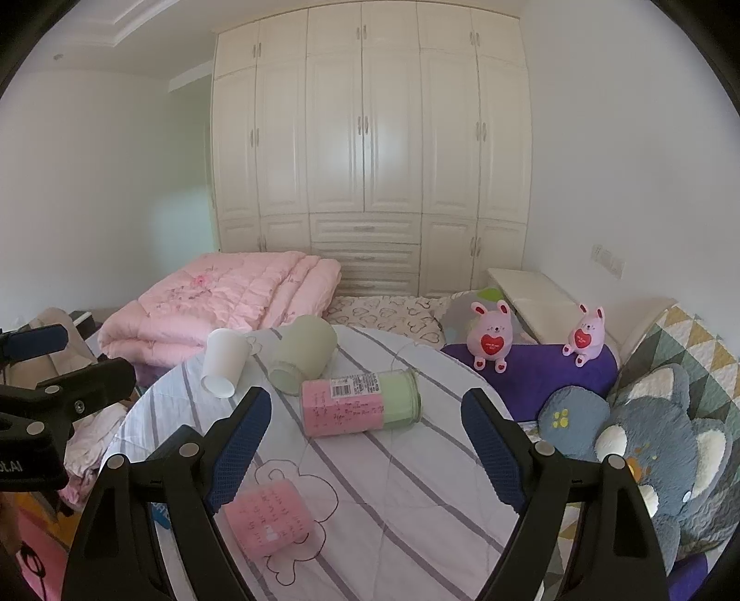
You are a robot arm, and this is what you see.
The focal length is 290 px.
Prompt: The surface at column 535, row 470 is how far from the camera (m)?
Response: 0.063 m

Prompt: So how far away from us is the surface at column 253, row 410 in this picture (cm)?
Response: 9.4 cm

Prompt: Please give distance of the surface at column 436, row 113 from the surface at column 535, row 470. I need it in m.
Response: 2.075 m

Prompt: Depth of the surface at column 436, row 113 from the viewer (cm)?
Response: 151.9 cm

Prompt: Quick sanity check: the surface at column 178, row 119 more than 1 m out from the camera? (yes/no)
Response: yes

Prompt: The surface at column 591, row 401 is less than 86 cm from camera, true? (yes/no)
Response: yes

